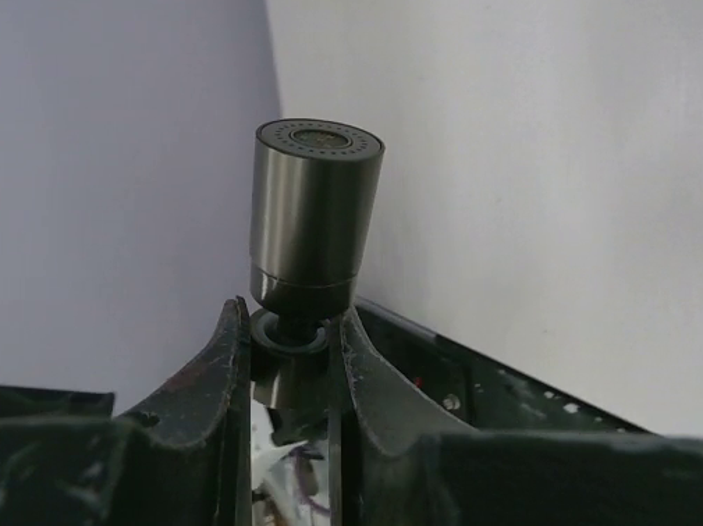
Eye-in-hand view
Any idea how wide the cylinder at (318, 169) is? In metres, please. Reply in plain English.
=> Side to side, the width of the cylinder at (318, 169) is about 0.025m.
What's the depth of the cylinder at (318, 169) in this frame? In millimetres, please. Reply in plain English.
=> Measured from the camera, the cylinder at (318, 169) is 106mm away.
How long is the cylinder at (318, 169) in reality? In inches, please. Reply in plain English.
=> At full length, the cylinder at (318, 169) measures close to 1.7in.
